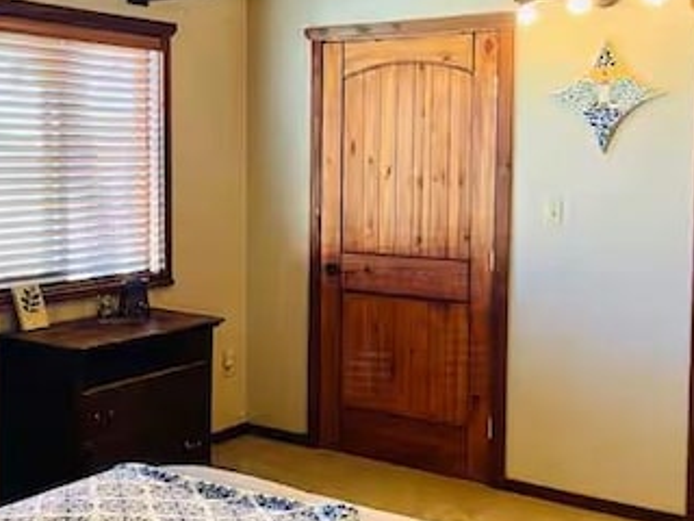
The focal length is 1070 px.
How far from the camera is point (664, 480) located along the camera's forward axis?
4369 millimetres

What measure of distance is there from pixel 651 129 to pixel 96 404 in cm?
237

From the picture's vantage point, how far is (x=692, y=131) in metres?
4.17

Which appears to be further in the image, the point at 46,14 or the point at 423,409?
the point at 423,409

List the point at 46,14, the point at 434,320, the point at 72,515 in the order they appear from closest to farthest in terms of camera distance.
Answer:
the point at 72,515, the point at 46,14, the point at 434,320

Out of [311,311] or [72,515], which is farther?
[311,311]

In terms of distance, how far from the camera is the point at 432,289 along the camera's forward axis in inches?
191

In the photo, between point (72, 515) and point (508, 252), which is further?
point (508, 252)

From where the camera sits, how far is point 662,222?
4268 millimetres

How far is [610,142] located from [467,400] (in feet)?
4.25

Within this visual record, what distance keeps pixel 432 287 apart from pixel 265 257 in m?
0.94

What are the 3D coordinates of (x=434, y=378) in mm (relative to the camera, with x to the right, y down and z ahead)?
(391, 535, 4909)

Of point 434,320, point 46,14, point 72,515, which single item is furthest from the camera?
point 434,320

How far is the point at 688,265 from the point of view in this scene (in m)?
4.23

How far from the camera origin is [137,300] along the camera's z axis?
446 cm

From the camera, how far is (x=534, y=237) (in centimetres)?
457

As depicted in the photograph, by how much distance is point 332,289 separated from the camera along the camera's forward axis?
203 inches

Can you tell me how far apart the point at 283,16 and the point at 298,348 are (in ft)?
5.35

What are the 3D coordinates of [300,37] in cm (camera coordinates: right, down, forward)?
(-23, -107, 512)

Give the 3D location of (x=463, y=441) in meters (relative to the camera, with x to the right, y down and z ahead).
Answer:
(0.51, 0.81, 4.85)

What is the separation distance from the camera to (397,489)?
4692 mm

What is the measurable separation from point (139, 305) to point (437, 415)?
145cm

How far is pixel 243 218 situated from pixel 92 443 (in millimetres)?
1799
